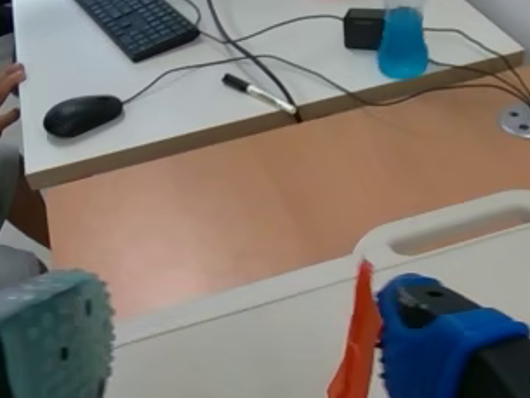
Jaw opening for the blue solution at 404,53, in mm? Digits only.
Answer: 58
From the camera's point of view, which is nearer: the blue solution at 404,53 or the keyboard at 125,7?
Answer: blue solution
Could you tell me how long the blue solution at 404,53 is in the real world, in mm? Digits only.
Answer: 90
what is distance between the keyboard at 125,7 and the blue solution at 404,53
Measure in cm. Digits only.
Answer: 48.7
